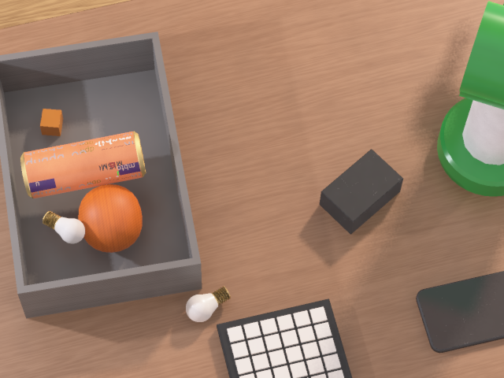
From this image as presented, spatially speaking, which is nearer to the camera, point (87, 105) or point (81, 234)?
point (81, 234)

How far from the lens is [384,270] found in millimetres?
1653

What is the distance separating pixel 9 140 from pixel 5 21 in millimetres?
933

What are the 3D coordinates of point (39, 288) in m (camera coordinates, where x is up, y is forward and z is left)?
(-0.107, 1.556, 0.229)

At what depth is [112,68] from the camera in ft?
5.708

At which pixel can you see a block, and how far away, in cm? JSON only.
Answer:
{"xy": [51, 122], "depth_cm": 170.0}

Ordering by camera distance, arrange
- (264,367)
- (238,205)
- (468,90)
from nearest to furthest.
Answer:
(468,90) < (264,367) < (238,205)

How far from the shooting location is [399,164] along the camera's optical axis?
5.618 ft

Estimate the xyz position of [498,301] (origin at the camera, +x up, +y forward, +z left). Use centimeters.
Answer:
(-12.7, 163.0, -27.8)

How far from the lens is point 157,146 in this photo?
1.714 meters

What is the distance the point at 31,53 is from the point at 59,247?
230mm

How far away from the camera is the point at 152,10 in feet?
5.905

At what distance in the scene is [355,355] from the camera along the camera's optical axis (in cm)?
160.8

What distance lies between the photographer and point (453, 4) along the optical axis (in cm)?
181.2

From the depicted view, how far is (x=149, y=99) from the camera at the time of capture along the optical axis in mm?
1741

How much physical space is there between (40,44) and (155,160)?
8.52 inches

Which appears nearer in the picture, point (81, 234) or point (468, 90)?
point (468, 90)

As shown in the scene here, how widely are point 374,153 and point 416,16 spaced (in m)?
0.224

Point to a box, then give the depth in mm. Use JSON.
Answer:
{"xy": [361, 191], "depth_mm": 1655}
